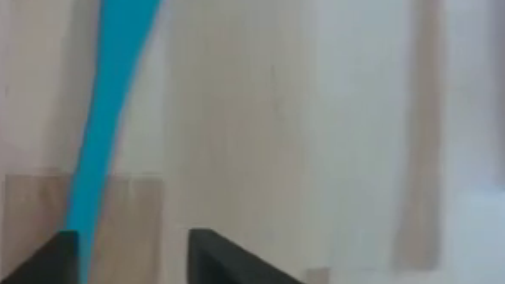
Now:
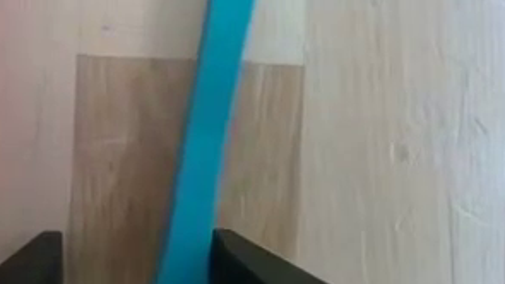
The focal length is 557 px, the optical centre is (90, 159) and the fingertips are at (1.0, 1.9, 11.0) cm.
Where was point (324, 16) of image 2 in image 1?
[175, 142]
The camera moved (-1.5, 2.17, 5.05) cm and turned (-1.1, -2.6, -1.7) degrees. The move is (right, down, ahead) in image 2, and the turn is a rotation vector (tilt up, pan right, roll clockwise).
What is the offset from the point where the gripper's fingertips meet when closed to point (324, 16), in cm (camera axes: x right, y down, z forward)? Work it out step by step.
Match in image 1: (175, 142)
Lens distortion: small
Corrected for the turn = (175, 142) rotated by (1.1, 2.6, 1.7) degrees = (202, 134)
Disparity in x = 202 - 324 = -122 px
Pixels from centre = 202 - 90 = 112 px
Depth = (focal length * move right - pixels from centre * move ahead) / disparity = (557 * (-1.5) - 112 * 5.05) / (-122) = (-835.5 - 565.6) / (-122) = -1401.1 / (-122) = 11.5 cm
Right of the camera = (x - centre x) * depth / focal length = (324 - 90) * 11.5 / 557 = 4.8 cm
Down from the camera = (y - centre y) * depth / focal length = (16 - 159) * 11.5 / 557 = -3.0 cm
Offset = (right, down, depth) - fingertips = (4.8, -3.0, 11.5) - (1.0, 1.9, 11.0) = (3.8, -4.9, 0.5) cm
Between the fingers? no
